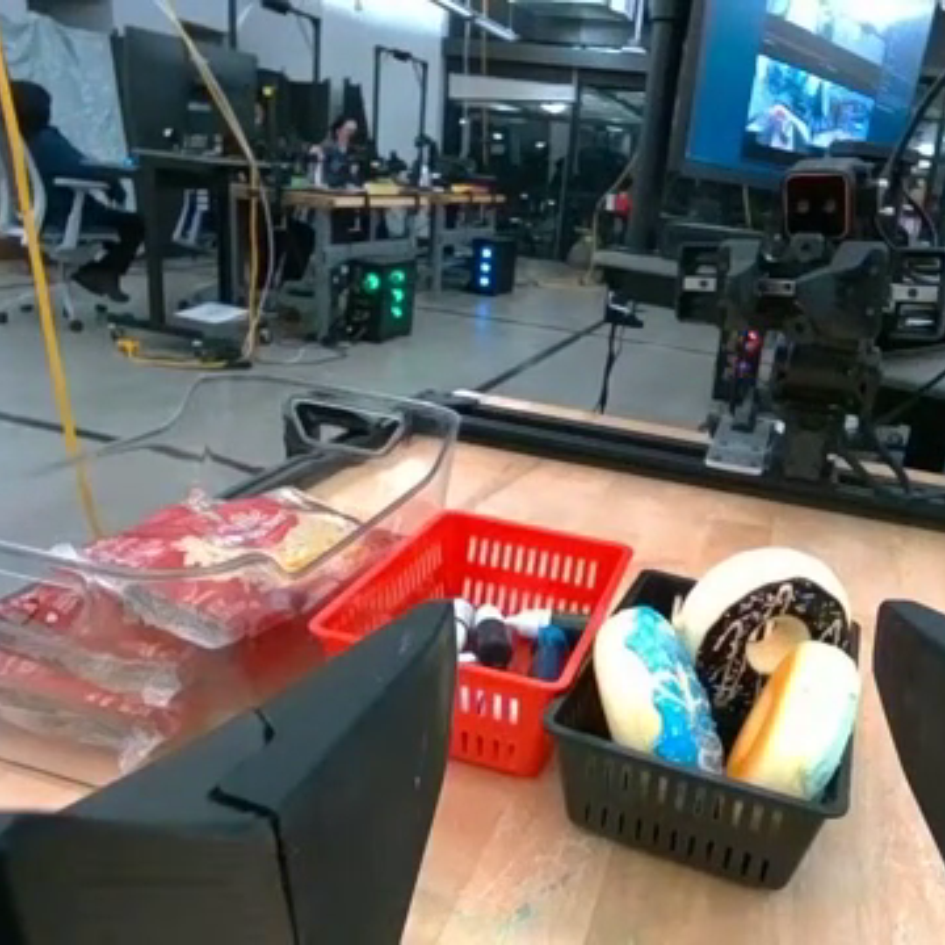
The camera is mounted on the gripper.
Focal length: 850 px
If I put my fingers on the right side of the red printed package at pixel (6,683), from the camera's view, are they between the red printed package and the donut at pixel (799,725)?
Yes.
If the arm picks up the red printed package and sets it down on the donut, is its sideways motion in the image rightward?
Yes.
